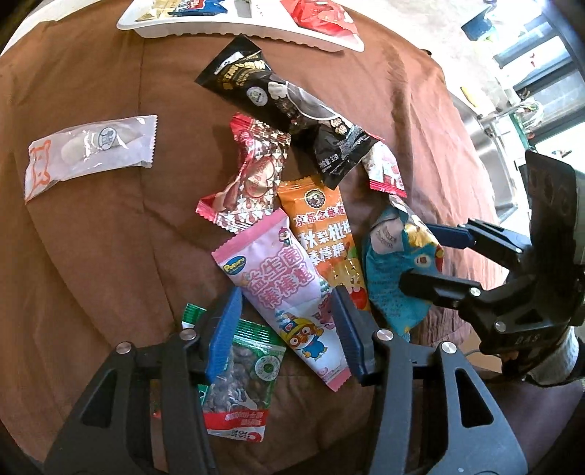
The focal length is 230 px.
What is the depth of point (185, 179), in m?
0.123
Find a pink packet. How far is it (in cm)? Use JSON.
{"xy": [265, 261], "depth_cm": 11.9}
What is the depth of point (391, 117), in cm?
21.3
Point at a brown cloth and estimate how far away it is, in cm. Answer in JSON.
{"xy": [104, 258], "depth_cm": 9.6}
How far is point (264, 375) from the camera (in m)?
0.112
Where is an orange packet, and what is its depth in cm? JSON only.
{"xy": [320, 225], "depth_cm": 14.1}
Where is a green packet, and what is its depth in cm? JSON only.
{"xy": [236, 403], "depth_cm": 9.9}
